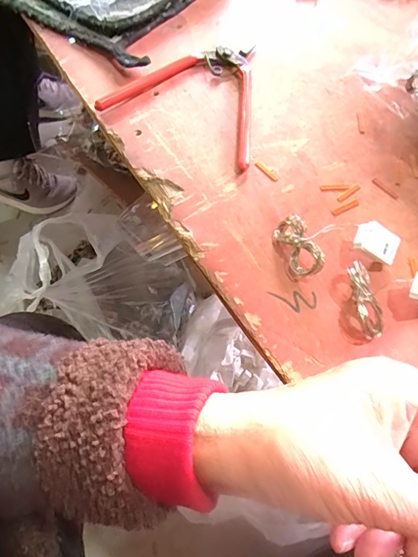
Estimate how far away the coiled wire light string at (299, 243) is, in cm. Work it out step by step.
Opposite edges: (282, 220), (315, 274)
True size across the view ≈ 4.1 cm
Apparent size = √((315 − 282)² + (274 − 220)²) = 63 px
Focal length ≈ 390 px
Depth = focal length × true size ÷ apparent size = 390 × 4.1 ÷ 63 = 25.4 cm
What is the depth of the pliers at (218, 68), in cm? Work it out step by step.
Opposite edges: (94, 107), (250, 107)
True size across the view ≈ 13.2 cm
Apparent size = 250 − 94 = 156 px
Depth = focal length × true size ÷ apparent size = 390 × 13.2 ÷ 156 = 33.0 cm
